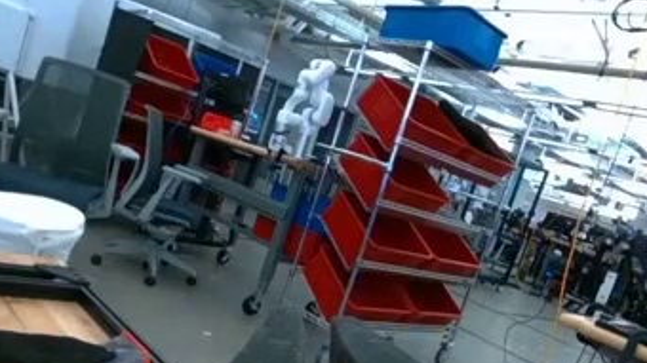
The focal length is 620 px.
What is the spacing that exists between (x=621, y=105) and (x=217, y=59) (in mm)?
3296

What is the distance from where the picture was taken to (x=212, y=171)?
4.25 m

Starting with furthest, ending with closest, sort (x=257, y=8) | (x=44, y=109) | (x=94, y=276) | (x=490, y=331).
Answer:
(x=257, y=8) > (x=490, y=331) > (x=94, y=276) > (x=44, y=109)

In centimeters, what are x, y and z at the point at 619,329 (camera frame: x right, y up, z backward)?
(101.1, -51.4, -218.3)

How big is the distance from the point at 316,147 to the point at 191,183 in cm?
97.5

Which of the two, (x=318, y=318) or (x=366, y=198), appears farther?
(x=318, y=318)

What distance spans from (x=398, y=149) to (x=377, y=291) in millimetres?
808

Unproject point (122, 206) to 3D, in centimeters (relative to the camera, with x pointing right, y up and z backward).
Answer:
(-116.3, -14.2, -346.6)

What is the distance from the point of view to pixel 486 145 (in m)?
3.66

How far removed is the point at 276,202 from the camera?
3.75 m

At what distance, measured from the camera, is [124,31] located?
14.360 ft

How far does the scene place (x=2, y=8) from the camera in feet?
13.53

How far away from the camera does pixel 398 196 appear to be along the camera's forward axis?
3260mm

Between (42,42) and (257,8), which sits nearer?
(42,42)

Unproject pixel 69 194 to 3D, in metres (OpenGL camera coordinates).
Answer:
(-1.189, -0.060, -2.778)

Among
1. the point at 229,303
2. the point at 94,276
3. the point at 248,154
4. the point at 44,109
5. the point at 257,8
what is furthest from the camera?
the point at 257,8

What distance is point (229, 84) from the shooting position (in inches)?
185.02

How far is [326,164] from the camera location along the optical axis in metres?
3.51

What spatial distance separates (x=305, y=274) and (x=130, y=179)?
115.7 cm

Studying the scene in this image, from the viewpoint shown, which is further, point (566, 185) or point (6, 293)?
point (566, 185)

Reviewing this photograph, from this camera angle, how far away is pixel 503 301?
5696mm

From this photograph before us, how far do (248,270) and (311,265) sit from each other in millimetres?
1352

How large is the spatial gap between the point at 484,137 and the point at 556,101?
6.573ft
